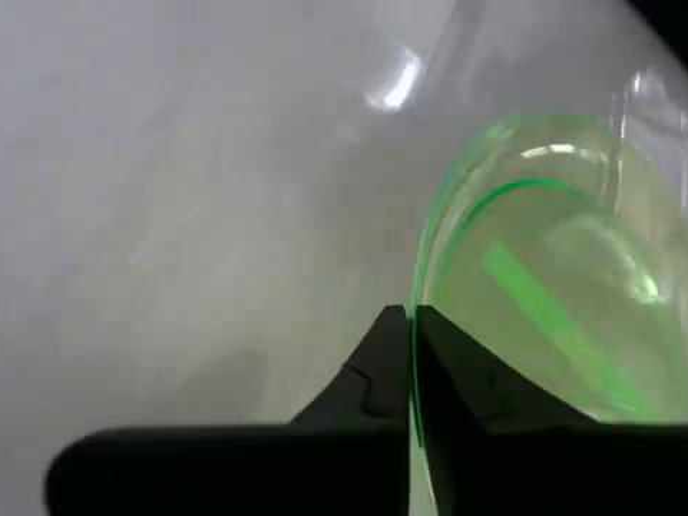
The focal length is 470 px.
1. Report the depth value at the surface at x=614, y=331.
About 21.2 cm.
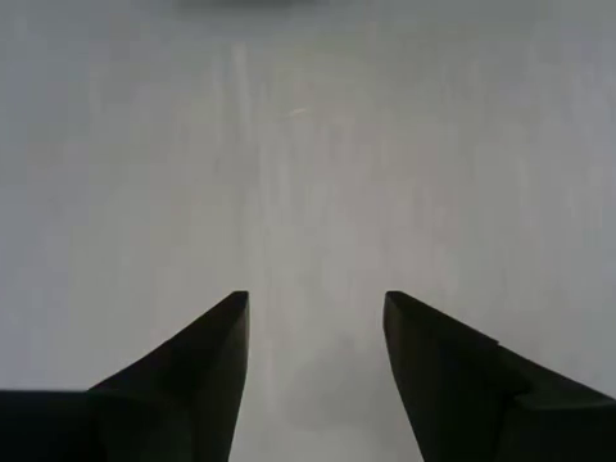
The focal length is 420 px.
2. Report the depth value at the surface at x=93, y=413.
About 3.3 cm.
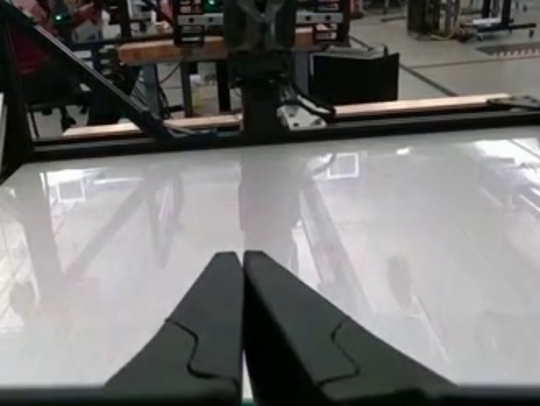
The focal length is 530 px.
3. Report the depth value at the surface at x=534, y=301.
About 39.8 cm.
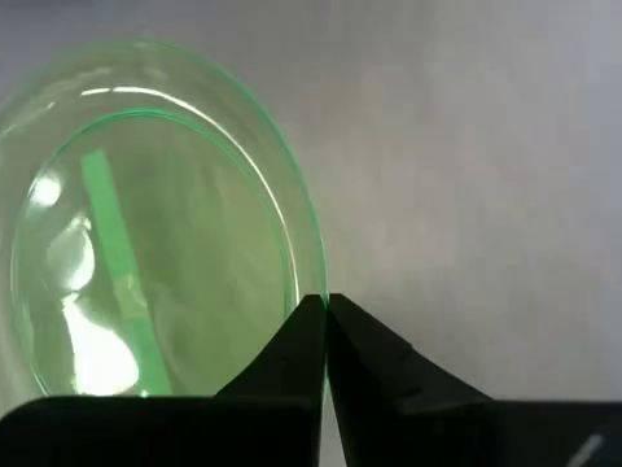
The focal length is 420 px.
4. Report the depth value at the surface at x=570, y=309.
About 12.9 cm.
